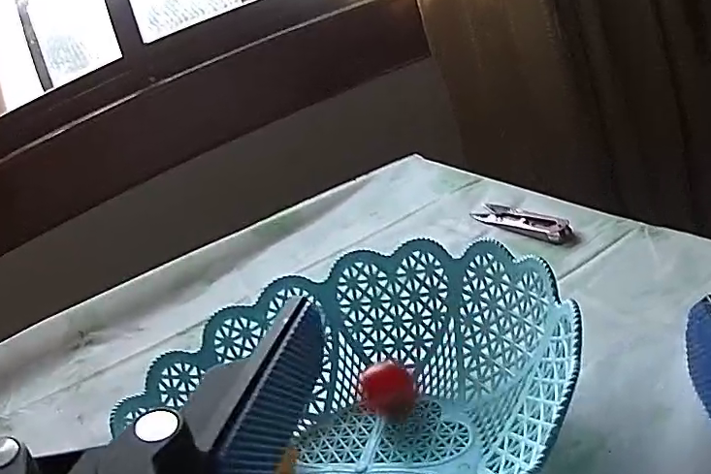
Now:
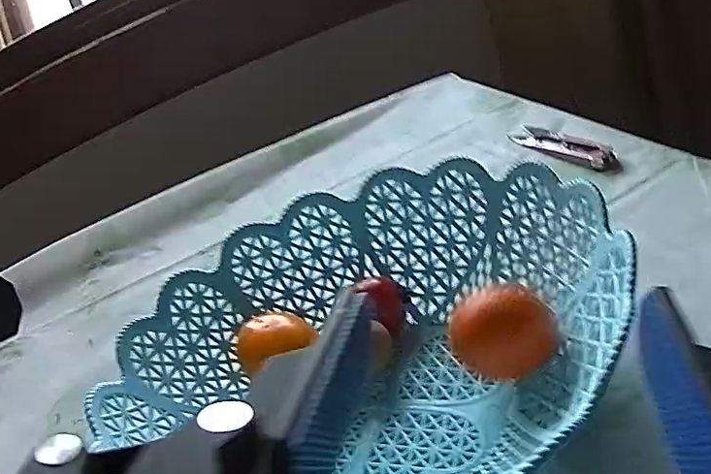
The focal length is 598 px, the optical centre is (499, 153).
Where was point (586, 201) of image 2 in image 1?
[537, 274]
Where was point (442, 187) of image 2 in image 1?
[407, 267]
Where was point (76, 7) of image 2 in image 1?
[47, 89]
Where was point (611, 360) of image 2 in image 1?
[559, 415]
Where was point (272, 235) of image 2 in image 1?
[250, 316]
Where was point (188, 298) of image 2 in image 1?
[175, 377]
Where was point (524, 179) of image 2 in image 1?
[481, 257]
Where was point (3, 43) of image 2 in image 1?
out of view
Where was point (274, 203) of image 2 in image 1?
[251, 285]
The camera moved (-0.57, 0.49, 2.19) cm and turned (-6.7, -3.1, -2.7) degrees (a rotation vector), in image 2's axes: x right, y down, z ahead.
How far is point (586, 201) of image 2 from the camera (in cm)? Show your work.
In image 1: (537, 274)
Lens distortion: small
Without the rotation = (537, 274) rotated by (6.7, 3.1, 2.7) degrees = (565, 205)
Parallax in x = 565 - 586 = -21 px
Pixels from centre = 565 - 499 = 66 px
Depth = (focal length * move right - pixels from centre * move ahead) / parallax = (598 * (-0.57) - 66 * 2.19) / (-21) = (-340.86 - 144.54) / (-21) = -485.4 / (-21) = 23.1 cm
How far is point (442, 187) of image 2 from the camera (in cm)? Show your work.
In image 1: (407, 267)
Lens distortion: small
Without the rotation = (407, 267) rotated by (6.7, 3.1, 2.7) degrees = (437, 192)
Parallax in x = 437 - 442 = -5 px, too small to triangulate
Depth by eye ≈ 28.7 cm
